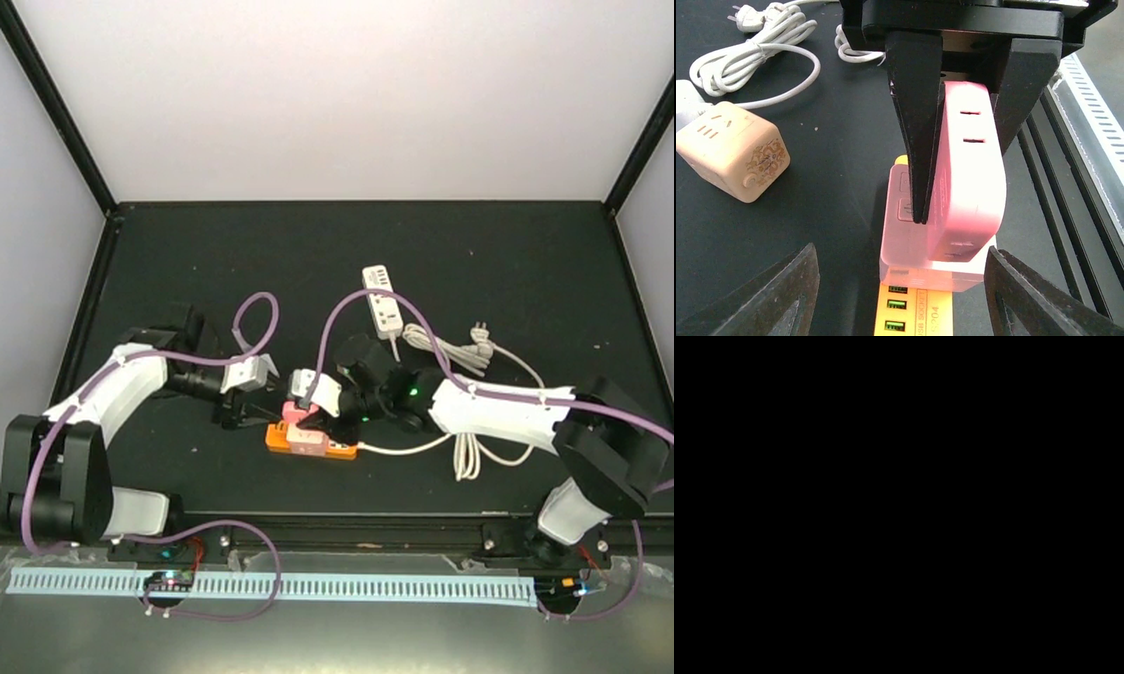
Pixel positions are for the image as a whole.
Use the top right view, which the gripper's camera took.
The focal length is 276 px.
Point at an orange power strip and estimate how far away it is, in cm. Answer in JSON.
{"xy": [907, 308], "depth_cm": 17.4}
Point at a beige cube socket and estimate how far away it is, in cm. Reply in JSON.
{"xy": [733, 149], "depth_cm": 20.2}
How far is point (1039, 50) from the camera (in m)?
0.094
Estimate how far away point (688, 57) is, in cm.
34.5
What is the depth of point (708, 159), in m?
0.197
